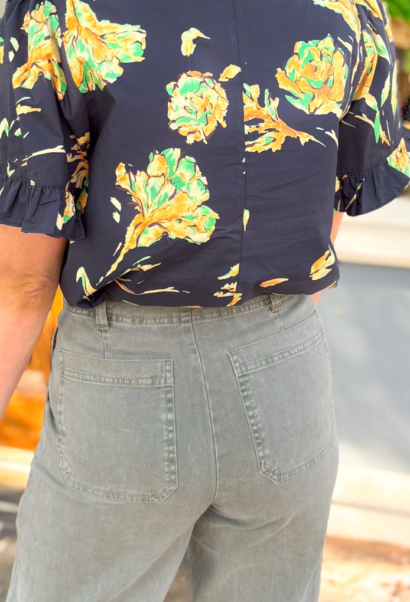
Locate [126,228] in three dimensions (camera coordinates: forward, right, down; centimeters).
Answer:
(110, -9, -9)

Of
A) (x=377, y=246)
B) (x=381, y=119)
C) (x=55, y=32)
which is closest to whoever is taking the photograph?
(x=55, y=32)

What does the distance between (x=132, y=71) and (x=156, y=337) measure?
0.35m

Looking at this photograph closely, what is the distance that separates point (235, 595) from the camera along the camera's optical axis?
4.58 ft

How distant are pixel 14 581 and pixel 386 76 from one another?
88 centimetres

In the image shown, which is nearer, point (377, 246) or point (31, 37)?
point (31, 37)

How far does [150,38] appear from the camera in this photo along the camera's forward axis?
104 centimetres

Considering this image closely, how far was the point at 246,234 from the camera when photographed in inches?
44.0

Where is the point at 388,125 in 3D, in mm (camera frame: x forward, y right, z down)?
(1298, 255, -244)

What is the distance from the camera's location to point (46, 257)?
118 cm

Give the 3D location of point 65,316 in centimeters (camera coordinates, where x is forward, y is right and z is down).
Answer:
(129, -19, 2)

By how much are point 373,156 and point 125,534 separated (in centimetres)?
60

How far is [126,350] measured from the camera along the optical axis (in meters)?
1.22

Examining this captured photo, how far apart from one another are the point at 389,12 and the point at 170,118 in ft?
6.71

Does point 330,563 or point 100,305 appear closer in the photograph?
point 100,305

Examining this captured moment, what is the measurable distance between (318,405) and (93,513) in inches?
13.1

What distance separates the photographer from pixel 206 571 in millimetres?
1413

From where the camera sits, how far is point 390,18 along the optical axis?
280 centimetres

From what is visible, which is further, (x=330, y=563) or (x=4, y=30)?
(x=330, y=563)

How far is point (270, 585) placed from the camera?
1.39 m

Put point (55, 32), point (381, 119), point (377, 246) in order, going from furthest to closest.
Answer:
point (377, 246) → point (381, 119) → point (55, 32)

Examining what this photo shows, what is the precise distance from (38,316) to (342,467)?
188 centimetres

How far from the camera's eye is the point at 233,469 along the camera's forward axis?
123 centimetres
